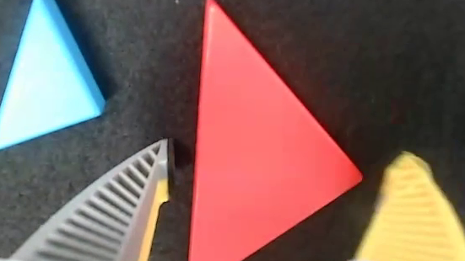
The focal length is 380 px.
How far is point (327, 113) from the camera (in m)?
0.11
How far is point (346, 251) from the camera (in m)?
0.13
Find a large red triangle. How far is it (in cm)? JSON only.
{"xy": [250, 147], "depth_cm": 10.7}
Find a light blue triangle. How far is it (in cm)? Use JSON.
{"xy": [43, 76], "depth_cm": 9.9}
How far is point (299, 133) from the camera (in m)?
0.11
